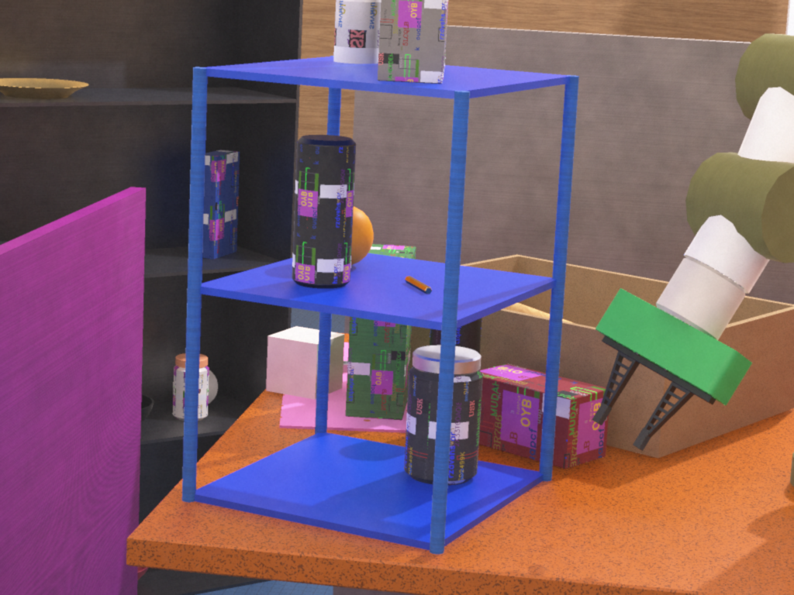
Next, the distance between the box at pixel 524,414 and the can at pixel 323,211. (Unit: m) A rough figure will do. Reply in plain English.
Roughly 0.3 m.
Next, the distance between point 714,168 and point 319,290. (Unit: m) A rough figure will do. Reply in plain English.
Roughly 0.4 m.
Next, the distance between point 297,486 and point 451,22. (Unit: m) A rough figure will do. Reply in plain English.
Roughly 3.7 m.
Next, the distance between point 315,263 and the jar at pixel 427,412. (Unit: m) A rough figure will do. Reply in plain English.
Roughly 0.2 m.
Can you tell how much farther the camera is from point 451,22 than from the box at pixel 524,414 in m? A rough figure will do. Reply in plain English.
3.4 m.
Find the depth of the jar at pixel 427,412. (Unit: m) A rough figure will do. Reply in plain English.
The camera is 1.7 m from the jar at pixel 427,412.
